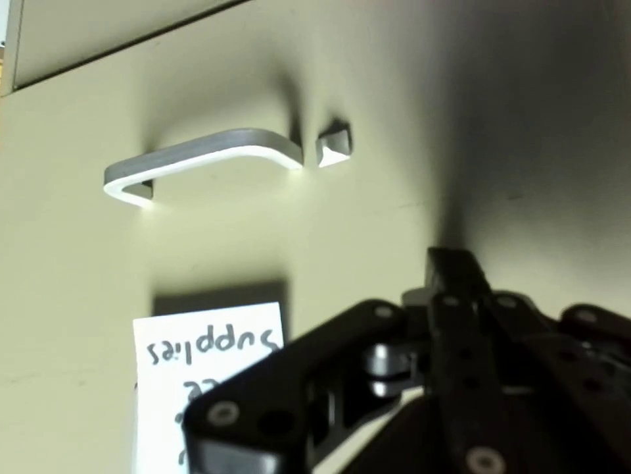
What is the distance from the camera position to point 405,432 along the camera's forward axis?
3.31 inches

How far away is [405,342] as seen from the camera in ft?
0.390

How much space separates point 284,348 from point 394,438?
0.107 feet

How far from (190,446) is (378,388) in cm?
5.5

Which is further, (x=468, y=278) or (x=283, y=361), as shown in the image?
(x=468, y=278)

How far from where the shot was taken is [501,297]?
125mm

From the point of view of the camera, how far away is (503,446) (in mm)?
69

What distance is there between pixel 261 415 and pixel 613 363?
0.261ft

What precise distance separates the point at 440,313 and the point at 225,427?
6.0 cm

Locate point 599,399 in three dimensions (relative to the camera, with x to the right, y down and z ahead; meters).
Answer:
(0.049, 0.028, 0.080)

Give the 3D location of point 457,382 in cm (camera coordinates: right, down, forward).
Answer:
(2.6, 2.7, 8.6)

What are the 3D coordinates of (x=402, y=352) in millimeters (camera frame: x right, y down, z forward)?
(22, 29, 120)

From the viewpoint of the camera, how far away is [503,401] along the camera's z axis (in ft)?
0.268

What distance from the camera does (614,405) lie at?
0.257ft

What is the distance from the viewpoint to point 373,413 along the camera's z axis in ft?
0.387

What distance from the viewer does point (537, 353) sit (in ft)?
0.310

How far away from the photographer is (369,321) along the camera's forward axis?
0.114 meters

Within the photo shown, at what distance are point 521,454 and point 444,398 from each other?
0.015 meters

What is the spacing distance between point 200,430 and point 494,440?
0.048 m
